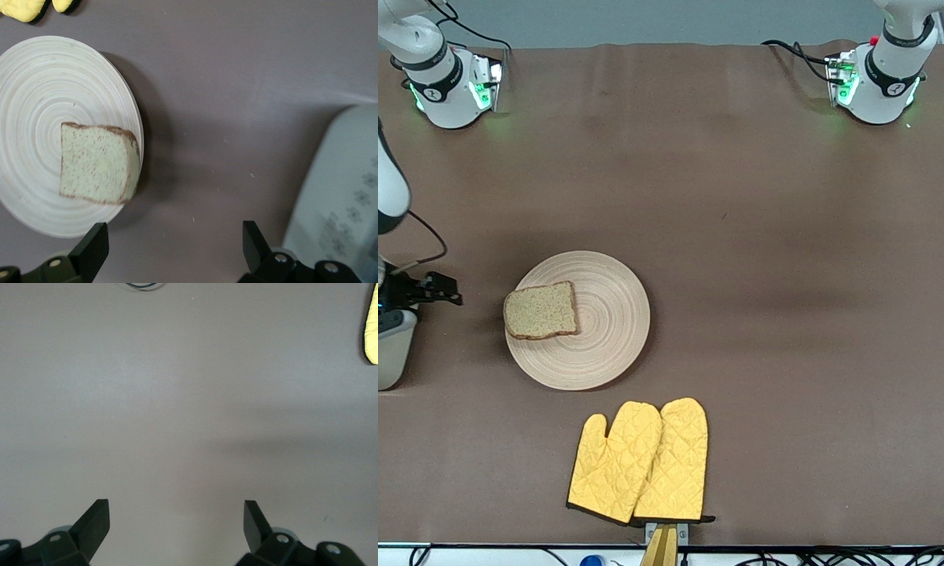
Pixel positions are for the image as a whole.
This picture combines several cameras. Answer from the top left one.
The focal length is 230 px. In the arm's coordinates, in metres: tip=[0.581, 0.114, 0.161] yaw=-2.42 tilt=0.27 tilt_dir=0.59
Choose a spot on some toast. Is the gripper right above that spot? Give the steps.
Toast: at (97, 162)
Where the gripper would land: (213, 174)
Error right in the picture ≈ -0.159 m
Error up in the picture ≈ 0.020 m
Picture right, in the arm's axes = (cos(yaw), sin(yaw)) = (cos(-2.42), sin(-2.42)) = (-0.751, -0.661)
Picture up, in the arm's axes = (-sin(yaw), cos(yaw)) = (0.661, -0.751)
Move = error right × picture right + error up × picture up = -0.159 × (-0.751, -0.661) + 0.020 × (0.661, -0.751) = (0.133, 0.090) m
Target = tip + move = (0.581, 0.114) + (0.133, 0.090) = (0.714, 0.204) m
Length of the move = √(0.133² + 0.090²) = 0.161 m
Lined up (within 0.02 m)? 0.161 ≥ 0.02, so no
